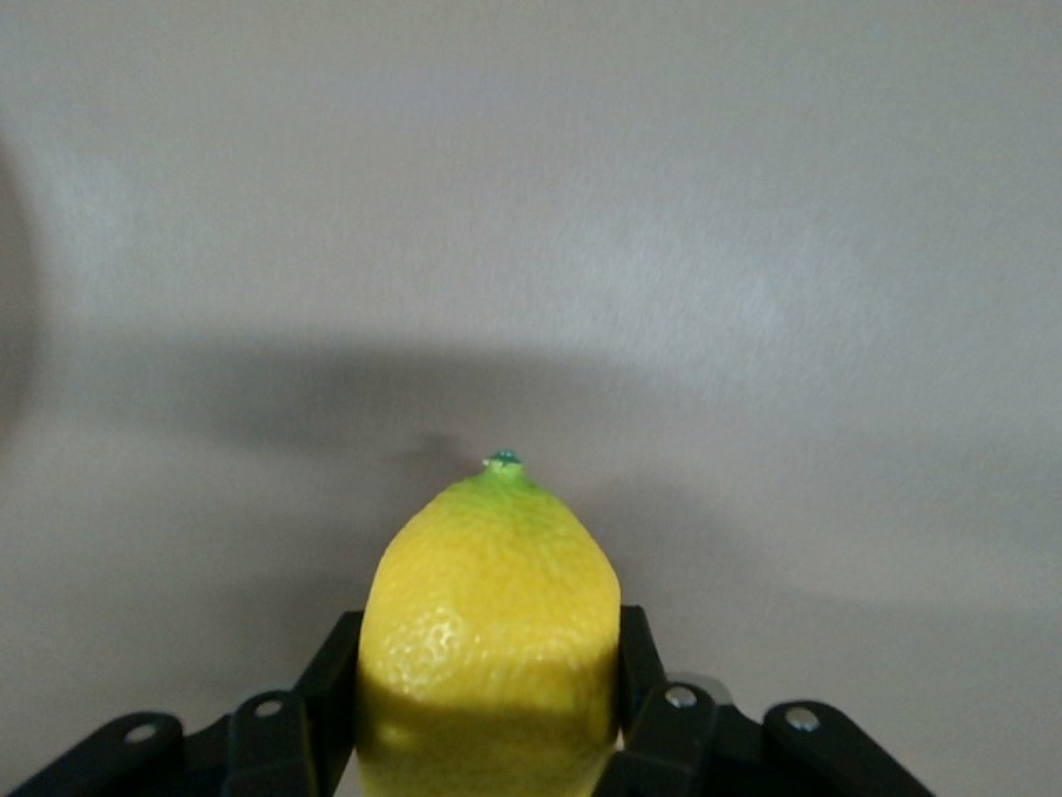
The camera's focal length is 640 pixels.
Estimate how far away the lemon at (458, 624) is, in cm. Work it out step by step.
Real span ≈ 5.3 cm
Endpoints: (364, 624), (618, 624)
Apparent span = 618 − 364 = 254 px
Depth = focal length × real span / apparent span = 640 × 5.3 / 254 = 13.4 cm
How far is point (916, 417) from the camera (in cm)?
19.5
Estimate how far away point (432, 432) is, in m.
0.20
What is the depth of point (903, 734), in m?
0.20
